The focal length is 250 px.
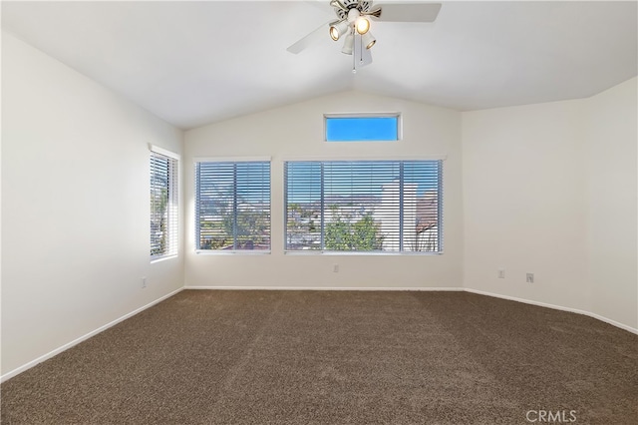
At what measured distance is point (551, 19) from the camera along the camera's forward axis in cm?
207

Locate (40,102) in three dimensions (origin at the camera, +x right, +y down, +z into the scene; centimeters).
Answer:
(-227, -90, 207)

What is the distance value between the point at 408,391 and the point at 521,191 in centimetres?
316

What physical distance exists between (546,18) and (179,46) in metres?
3.12

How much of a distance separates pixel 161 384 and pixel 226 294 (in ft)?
6.53

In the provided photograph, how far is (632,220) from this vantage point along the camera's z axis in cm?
266

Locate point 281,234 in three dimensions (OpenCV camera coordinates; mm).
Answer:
(-588, 353, 3998)

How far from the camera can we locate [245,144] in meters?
4.01

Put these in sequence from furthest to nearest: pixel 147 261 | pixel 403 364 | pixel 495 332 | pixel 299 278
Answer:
pixel 299 278 → pixel 147 261 → pixel 495 332 → pixel 403 364

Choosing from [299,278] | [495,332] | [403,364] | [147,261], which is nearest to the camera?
[403,364]

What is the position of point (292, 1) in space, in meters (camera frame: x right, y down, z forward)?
(-0.21, -1.68, 2.03)

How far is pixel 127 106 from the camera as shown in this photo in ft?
9.72

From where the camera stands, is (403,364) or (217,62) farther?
(217,62)

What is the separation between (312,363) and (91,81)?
3381mm

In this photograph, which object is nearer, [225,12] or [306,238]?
[225,12]

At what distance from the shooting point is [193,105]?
337cm

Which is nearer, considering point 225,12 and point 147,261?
point 225,12

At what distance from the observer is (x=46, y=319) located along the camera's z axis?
2107mm

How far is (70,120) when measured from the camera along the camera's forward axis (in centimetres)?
231

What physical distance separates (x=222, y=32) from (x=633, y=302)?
483 centimetres

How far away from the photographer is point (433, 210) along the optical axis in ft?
13.0

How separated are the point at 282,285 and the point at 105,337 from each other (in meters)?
2.14

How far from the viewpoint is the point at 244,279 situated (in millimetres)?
4008
